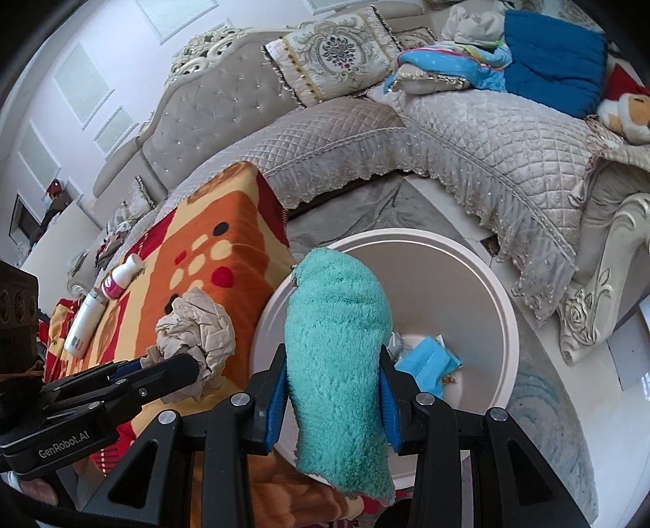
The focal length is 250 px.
### Estimate the real-world distance between the spot at pixel column 232, row 83 and the spot at pixel column 245, row 120.
[a] 6.2 inches [b] 10.6 inches [c] 3.6 inches [d] 2.1 inches
b

### Estimate the real-world distance between the spot at pixel column 457, row 189 and the spot at pixel column 398, row 312.
[a] 11.0 inches [b] 5.6 inches [c] 42.7 inches [d] 21.7 inches
d

### Estimate the real-world distance between the spot at pixel column 270, row 133 and the spot at pixel column 376, row 488.
[a] 25.6 inches [b] 95.0 inches [c] 49.3 inches [d] 13.3 inches
c

### distance camera the spot at pixel column 457, row 189
[a] 52.0 inches [b] 26.9 inches
b

### Which sits in front relative to the camera, the spot at pixel column 270, row 133 or the spot at pixel column 398, row 312?
[a] the spot at pixel column 270, row 133 [b] the spot at pixel column 398, row 312
b

### How far from the camera would you say the spot at pixel column 245, row 120 is?
[a] 47.0 inches [b] 78.8 inches [c] 28.0 inches
a

### Camera distance of the spot at pixel column 387, row 129?
[a] 62.0 inches [b] 33.7 inches
b

### Of the two, the spot at pixel column 376, row 488 and the spot at pixel column 232, row 83, which one is farther back?
[a] the spot at pixel column 376, row 488 [b] the spot at pixel column 232, row 83
b

